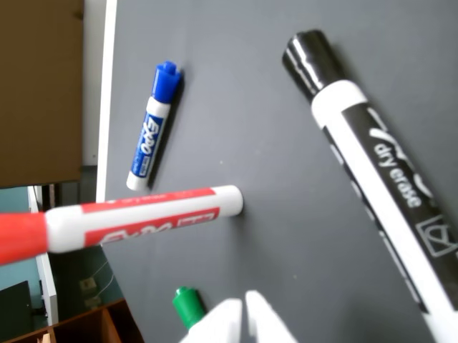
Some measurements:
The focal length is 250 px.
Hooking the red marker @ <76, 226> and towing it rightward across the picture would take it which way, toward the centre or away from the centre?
Toward the centre.
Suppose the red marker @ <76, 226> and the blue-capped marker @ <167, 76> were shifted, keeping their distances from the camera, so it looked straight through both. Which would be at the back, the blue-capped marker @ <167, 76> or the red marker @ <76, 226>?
The blue-capped marker.
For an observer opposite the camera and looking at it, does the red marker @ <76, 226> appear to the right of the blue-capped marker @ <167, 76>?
Yes.
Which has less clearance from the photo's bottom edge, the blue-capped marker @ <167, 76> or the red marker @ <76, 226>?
The red marker.
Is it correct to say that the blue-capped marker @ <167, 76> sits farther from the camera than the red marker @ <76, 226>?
Yes.
